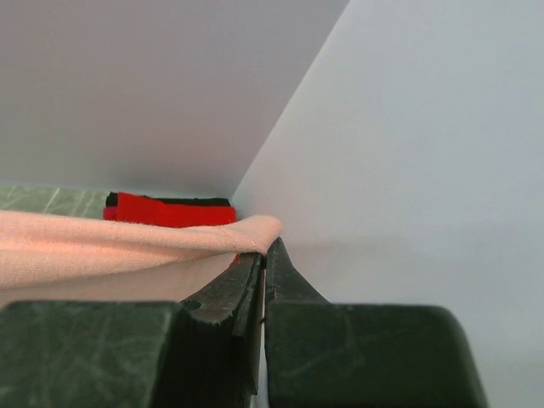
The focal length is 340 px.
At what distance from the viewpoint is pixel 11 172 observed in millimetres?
599

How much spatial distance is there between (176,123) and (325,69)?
0.272 meters

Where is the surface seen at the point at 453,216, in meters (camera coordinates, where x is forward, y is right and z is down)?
(0.308, 0.162, 0.013)

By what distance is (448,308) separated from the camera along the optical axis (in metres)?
0.305

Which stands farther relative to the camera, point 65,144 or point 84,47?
point 65,144

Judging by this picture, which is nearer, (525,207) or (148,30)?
(525,207)

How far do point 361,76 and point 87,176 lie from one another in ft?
1.776

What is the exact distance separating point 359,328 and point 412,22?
16.36 inches

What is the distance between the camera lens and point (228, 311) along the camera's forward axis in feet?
0.227

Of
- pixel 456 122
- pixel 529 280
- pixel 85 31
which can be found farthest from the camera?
pixel 85 31

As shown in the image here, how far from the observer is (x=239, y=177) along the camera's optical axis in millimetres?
762

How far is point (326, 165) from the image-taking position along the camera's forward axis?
19.17 inches

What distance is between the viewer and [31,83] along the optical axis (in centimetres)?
46.8

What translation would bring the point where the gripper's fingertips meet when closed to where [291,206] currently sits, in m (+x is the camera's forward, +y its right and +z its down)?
(0.415, 0.028, -0.011)

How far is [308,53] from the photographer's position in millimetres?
524

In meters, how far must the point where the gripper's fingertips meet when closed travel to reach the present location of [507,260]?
0.223

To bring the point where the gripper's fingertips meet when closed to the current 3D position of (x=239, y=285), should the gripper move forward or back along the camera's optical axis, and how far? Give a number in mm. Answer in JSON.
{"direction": "back", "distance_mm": 59}

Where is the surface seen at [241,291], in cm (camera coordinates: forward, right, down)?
(8.6, -0.9, 2.3)

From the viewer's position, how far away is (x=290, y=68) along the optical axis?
0.541 m

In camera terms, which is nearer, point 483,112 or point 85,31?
point 483,112

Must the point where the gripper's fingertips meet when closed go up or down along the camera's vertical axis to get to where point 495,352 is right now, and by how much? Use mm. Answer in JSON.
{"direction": "down", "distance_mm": 103}

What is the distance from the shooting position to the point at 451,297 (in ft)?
0.996

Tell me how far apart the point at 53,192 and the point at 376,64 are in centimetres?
62.2

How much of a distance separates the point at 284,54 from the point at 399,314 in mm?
540

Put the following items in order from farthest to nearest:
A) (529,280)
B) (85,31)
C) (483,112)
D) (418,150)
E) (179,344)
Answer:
(85,31), (418,150), (483,112), (529,280), (179,344)

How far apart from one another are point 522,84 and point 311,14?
30.9 centimetres

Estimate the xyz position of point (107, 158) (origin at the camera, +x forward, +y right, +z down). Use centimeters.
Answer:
(62.5, -32.2, -8.3)
